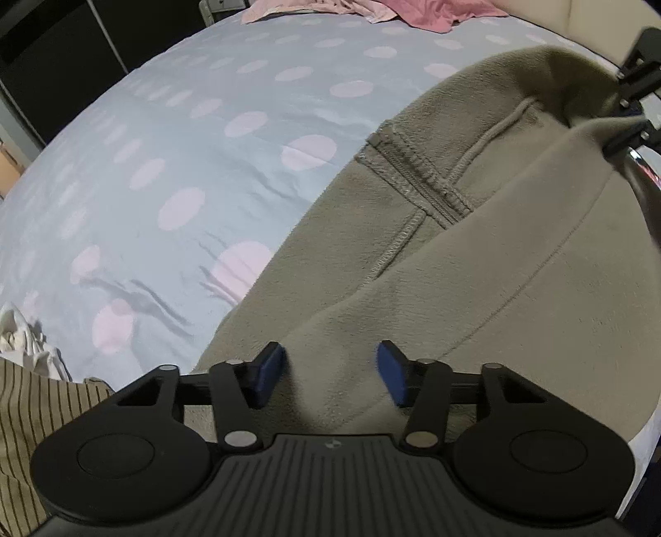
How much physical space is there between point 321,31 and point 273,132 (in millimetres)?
505

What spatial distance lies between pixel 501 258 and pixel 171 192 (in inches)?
15.81

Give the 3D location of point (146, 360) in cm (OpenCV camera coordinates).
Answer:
(-18.5, 8.3, 26.1)

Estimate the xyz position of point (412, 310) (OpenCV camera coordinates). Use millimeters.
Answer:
(41, 17, 153)

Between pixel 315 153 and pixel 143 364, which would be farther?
pixel 315 153

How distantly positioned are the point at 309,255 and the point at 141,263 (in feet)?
0.865

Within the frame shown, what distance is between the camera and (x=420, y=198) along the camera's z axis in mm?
185

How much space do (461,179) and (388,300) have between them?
0.347 ft

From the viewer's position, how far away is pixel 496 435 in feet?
0.177

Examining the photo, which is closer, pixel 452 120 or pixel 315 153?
pixel 452 120

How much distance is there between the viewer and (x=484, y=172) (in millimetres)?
193

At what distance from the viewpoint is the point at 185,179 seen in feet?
1.255

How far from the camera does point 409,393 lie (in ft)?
0.315

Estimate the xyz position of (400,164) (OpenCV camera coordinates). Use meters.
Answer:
(0.043, -0.071, 0.183)

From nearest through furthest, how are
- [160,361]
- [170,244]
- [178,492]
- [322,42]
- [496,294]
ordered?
[178,492]
[496,294]
[160,361]
[170,244]
[322,42]

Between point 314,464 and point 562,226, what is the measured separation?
0.654ft

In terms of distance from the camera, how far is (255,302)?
173 mm

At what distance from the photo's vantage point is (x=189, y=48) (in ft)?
2.619

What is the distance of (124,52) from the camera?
4.079 feet

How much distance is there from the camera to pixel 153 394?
7.8 cm

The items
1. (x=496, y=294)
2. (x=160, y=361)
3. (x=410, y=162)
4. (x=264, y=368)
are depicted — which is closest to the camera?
(x=264, y=368)

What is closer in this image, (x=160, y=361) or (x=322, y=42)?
(x=160, y=361)

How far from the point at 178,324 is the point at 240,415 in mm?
243
